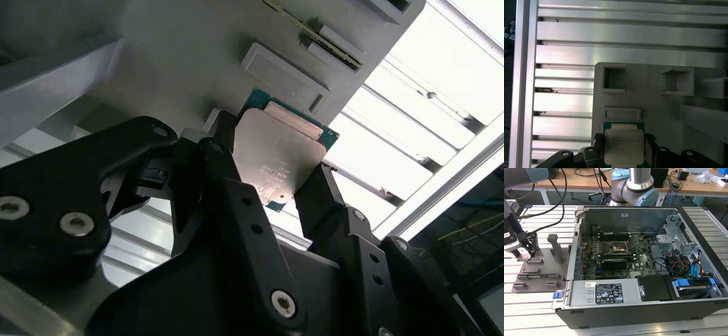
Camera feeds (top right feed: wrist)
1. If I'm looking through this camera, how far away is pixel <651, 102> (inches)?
8.8 in, roughly.
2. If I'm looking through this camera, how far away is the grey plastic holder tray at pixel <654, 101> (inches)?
8.8 in, roughly.
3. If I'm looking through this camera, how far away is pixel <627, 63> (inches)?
8.8 in, roughly.
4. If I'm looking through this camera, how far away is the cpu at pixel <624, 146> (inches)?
5.6 in, roughly.
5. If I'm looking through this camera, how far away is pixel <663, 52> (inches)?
9.1 in, roughly.
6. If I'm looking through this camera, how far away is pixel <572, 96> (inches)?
9.0 in, roughly.
